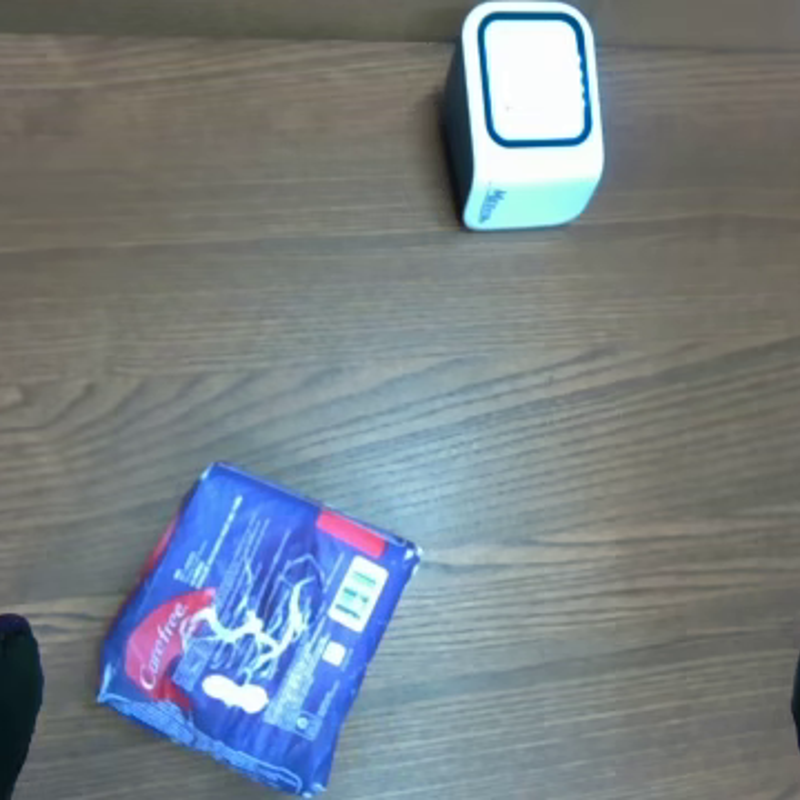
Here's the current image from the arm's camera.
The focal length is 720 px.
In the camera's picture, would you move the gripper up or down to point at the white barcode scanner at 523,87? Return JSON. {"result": "up"}
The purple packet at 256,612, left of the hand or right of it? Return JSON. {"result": "left"}
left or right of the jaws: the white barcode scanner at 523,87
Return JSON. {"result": "right"}
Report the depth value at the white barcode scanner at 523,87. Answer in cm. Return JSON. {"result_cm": 44.9}
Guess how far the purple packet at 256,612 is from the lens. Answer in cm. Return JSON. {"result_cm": 34.4}
